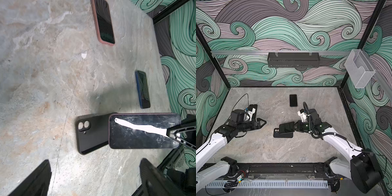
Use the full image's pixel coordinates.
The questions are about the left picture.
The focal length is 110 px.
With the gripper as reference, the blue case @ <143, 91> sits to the right.
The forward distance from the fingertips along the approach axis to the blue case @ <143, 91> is 36 centimetres.
